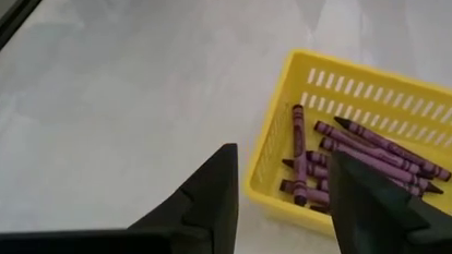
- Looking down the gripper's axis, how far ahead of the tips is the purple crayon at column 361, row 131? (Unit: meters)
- about 0.145 m
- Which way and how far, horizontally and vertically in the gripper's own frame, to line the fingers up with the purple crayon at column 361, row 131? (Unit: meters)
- right: 0.070 m, down: 0.055 m
